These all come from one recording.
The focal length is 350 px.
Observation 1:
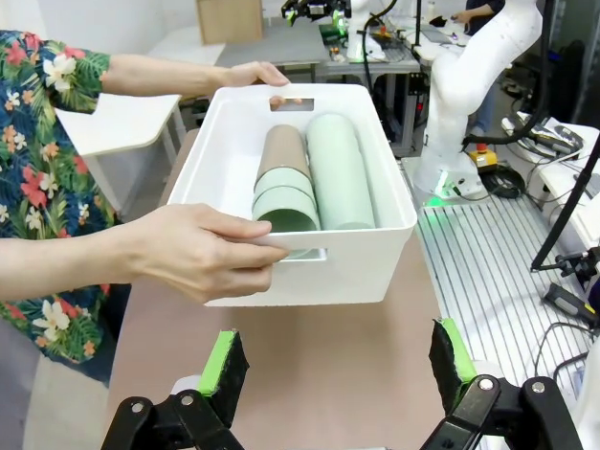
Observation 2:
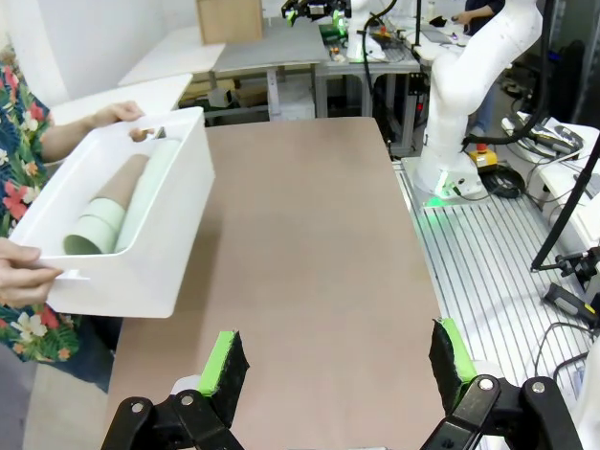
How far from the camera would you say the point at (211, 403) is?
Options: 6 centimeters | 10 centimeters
10 centimeters

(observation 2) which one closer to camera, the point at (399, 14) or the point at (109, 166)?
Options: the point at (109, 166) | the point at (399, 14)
the point at (109, 166)

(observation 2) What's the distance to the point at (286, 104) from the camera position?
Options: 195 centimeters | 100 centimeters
195 centimeters

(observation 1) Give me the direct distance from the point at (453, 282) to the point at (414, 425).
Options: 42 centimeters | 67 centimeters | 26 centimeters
42 centimeters

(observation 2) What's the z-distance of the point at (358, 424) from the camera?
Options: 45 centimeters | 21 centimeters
45 centimeters

